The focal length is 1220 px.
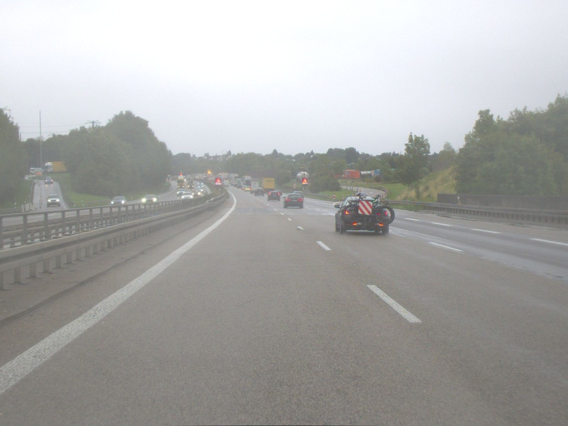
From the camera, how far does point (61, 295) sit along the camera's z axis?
18.1m

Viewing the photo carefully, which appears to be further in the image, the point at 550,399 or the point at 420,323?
the point at 420,323

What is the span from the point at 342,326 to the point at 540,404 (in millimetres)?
5460

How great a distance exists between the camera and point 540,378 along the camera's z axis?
10.7 meters

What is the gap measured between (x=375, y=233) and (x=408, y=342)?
1212 inches

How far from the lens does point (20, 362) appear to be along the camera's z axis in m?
11.3

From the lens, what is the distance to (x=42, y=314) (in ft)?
50.8

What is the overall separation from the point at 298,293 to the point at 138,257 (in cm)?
996

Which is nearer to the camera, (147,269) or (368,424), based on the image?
(368,424)

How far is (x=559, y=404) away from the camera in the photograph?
9.29m

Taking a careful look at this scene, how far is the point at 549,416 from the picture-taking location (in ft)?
28.6

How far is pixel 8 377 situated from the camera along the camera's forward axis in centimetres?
1025

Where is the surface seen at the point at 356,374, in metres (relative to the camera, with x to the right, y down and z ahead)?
(0.64, 1.41, 10.68)

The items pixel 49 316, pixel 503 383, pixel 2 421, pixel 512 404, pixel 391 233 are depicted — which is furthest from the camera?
pixel 391 233

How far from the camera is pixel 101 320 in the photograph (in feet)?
49.8

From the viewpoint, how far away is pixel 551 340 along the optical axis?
13.6 m

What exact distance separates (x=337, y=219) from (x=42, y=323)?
29502mm

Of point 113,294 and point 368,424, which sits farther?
point 113,294

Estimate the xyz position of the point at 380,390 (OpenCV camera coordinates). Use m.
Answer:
(0.76, 1.40, 9.68)

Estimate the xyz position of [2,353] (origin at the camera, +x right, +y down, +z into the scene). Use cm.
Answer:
(-278, 137, 1198)

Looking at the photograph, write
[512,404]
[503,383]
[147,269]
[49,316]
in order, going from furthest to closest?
[147,269] → [49,316] → [503,383] → [512,404]

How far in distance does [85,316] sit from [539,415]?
27.2 ft

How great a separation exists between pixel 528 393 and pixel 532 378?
846 mm
